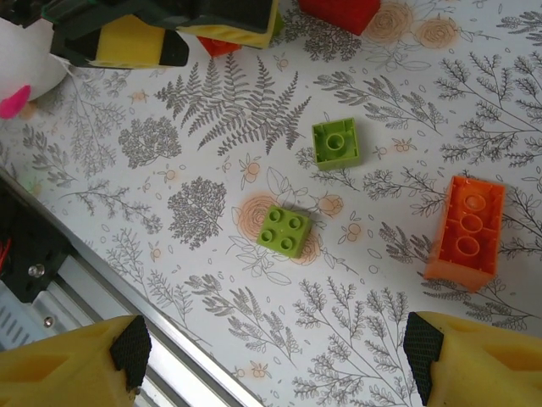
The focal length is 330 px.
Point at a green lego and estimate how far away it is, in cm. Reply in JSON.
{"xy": [284, 231], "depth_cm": 24.4}
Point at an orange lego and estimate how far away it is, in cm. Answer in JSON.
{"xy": [466, 246], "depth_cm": 20.0}
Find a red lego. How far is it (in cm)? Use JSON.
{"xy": [352, 16], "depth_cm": 26.4}
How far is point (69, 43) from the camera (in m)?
0.171
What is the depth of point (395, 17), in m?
0.273
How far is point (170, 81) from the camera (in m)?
0.328
